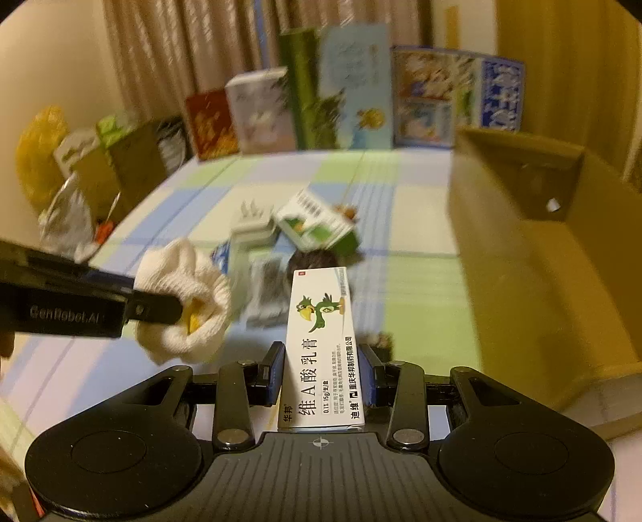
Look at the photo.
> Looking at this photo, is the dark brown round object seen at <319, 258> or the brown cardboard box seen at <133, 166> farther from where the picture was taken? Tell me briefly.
Farther: the brown cardboard box
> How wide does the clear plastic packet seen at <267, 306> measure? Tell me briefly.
I'd estimate 1.4 in.
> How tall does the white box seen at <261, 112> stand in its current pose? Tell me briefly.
It stands 7.0 in high.
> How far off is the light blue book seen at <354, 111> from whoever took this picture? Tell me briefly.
Maybe 20.4 in.
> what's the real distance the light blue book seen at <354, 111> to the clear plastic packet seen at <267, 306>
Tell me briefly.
That's roughly 17.4 in.
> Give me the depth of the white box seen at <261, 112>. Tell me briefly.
I'd estimate 21.4 in.
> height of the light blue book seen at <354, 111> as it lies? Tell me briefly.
I'd say 10.0 in.
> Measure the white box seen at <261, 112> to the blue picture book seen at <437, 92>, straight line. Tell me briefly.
approx 14.2 in
